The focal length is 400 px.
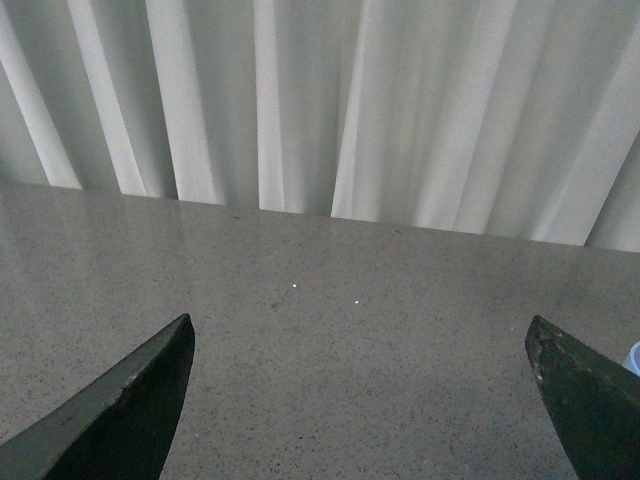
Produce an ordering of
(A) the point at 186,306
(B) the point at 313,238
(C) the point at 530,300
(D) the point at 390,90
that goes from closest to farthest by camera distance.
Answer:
(A) the point at 186,306 < (C) the point at 530,300 < (D) the point at 390,90 < (B) the point at 313,238

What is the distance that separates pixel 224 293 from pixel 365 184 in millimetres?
294

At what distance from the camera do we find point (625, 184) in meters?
0.607

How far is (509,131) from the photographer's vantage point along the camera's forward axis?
0.574 meters

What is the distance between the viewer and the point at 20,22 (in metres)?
0.599

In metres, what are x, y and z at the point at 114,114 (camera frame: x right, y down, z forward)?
(-0.336, -0.215, 0.649)

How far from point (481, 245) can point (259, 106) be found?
41.6 centimetres

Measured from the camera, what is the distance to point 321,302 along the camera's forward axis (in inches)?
20.04

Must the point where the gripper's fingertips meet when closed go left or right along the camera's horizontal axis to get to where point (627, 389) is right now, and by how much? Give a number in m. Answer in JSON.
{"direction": "right", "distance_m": 0.047}

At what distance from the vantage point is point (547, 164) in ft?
1.993

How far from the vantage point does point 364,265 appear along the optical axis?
0.585 metres

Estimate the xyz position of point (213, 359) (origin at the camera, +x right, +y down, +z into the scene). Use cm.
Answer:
(-11.2, 12.0, 42.1)

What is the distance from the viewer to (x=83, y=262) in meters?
0.561

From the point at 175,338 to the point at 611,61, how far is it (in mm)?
643

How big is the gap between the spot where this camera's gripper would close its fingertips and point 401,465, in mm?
288

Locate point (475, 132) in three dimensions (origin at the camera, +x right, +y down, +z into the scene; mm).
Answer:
(226, -164, 575)

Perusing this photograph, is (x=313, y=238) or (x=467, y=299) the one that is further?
(x=313, y=238)

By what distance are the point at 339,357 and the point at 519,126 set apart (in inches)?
16.68

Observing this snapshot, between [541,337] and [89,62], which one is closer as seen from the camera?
[541,337]

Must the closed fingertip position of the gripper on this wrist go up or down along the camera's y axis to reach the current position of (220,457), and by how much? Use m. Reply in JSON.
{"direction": "down", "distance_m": 0.156}

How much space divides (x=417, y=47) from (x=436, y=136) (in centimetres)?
12.9

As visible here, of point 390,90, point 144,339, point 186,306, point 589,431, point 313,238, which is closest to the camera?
point 589,431

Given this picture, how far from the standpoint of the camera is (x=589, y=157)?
22.55 inches

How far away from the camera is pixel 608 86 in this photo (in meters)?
0.519

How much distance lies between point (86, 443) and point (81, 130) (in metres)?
0.807

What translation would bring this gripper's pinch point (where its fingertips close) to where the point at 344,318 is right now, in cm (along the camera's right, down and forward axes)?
(2.1, 6.7, 38.3)
